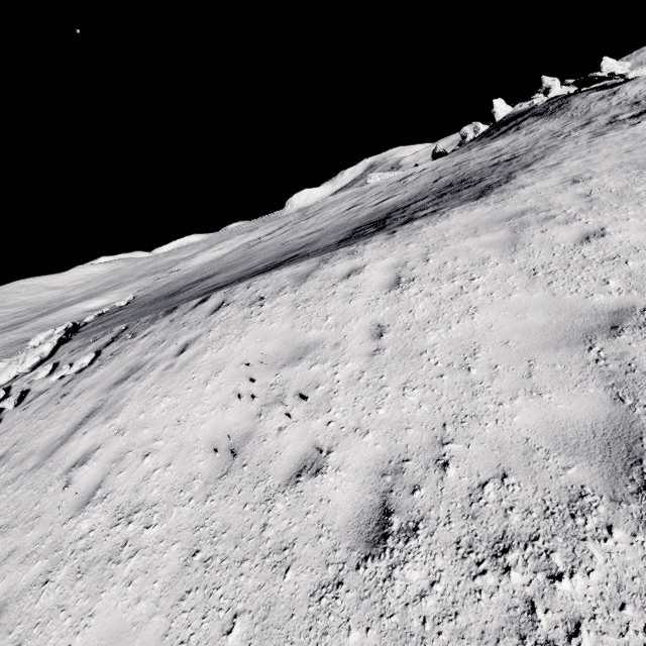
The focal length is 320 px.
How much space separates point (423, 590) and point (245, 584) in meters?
1.61

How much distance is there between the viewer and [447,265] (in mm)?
6035

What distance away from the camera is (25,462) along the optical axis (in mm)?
6035

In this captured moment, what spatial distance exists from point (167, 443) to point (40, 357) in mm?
8509

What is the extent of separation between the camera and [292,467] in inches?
150

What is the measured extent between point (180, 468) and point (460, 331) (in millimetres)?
4328

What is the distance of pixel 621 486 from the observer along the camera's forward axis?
2580 mm

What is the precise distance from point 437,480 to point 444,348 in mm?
1881

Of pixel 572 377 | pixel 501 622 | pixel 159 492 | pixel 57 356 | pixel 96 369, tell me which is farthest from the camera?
pixel 57 356

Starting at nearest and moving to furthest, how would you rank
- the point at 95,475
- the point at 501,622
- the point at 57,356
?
the point at 501,622 → the point at 95,475 → the point at 57,356

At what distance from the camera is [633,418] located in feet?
9.64

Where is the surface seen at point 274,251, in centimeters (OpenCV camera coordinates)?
(-233, -338, 1535)

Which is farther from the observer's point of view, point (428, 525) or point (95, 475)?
point (95, 475)

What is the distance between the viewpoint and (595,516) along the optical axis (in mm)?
2490

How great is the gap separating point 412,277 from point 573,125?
18987 mm

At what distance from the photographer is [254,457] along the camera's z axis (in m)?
4.13

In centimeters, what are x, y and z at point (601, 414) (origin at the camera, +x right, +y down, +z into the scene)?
(264, 87, 306)

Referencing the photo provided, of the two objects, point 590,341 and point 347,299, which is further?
point 347,299

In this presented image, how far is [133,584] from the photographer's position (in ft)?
11.0

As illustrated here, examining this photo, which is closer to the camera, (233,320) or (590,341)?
(590,341)

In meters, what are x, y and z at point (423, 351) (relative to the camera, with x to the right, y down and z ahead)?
(1.42, 0.41, 4.57)

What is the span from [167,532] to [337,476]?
2102 millimetres

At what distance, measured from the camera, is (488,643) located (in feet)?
7.11
